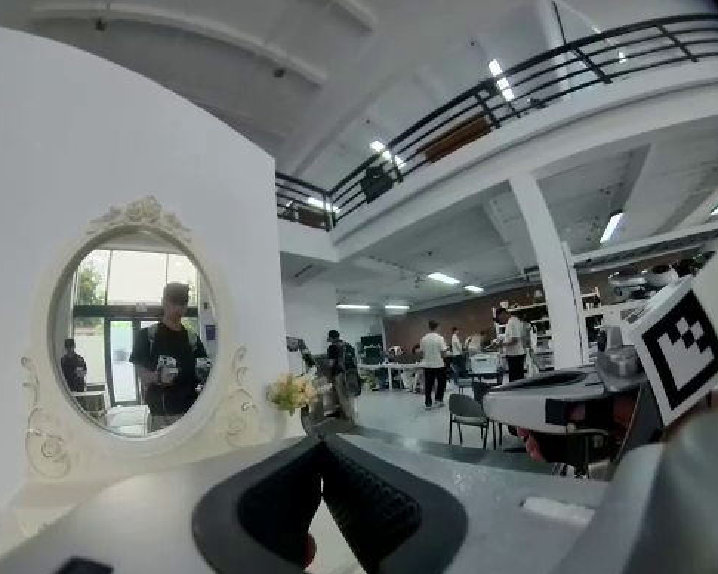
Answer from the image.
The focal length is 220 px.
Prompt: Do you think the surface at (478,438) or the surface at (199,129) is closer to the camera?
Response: surface at (199,129)

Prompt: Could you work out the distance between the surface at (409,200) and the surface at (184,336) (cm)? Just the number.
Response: 254.0

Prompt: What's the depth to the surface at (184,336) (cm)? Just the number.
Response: 49.7

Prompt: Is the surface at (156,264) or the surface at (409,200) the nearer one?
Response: surface at (156,264)

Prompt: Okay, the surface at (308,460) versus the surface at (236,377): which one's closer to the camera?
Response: surface at (308,460)

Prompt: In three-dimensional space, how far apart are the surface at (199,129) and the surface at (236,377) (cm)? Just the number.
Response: 95.2

